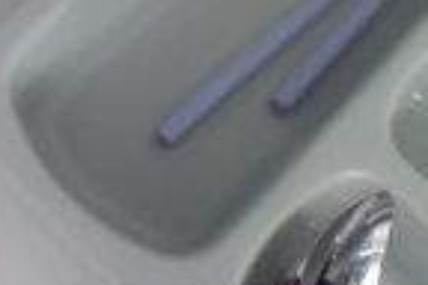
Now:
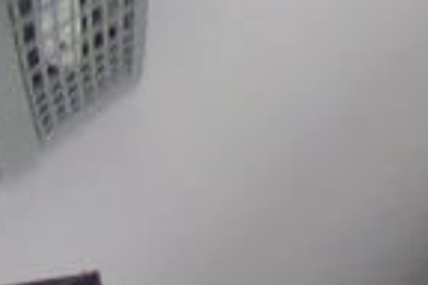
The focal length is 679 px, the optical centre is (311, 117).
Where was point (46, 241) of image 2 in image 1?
out of view
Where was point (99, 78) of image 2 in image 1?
out of view
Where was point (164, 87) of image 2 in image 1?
out of view
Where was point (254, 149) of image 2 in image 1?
out of view
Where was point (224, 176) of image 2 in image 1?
out of view
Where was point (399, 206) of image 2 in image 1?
out of view
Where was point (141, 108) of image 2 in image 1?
out of view
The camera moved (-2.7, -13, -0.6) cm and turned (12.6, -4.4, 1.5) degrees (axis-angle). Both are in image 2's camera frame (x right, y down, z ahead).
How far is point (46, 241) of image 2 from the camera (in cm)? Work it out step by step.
Same point in image 1: out of view, so can't triangulate
Estimated depth ≈ 25.6 cm
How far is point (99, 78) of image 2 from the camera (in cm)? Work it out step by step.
Same point in image 1: out of view, so can't triangulate
Estimated depth ≈ 26.7 cm
